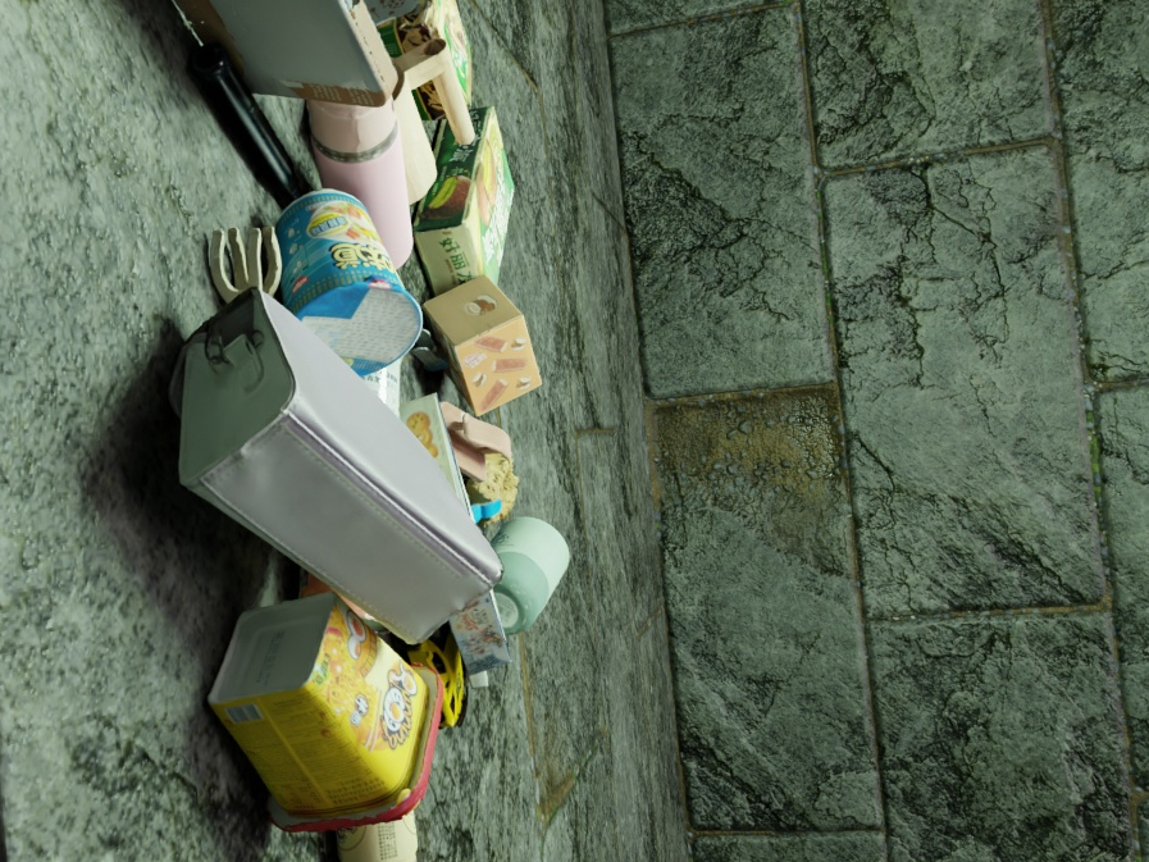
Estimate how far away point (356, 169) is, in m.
0.862
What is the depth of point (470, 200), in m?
1.256
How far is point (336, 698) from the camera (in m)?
0.680
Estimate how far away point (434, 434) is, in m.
1.010
